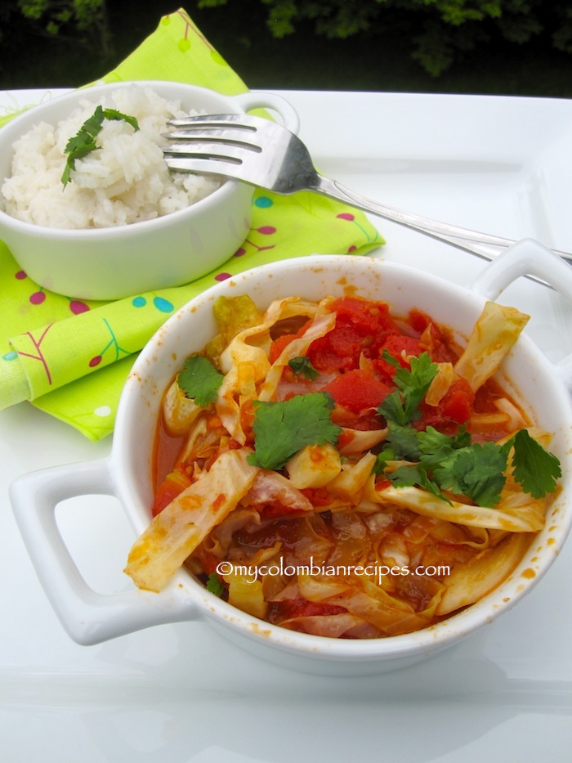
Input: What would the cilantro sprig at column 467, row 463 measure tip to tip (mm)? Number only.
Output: 59
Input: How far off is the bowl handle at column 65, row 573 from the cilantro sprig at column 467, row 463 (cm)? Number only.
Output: 13.0
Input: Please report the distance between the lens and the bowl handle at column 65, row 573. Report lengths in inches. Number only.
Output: 12.7
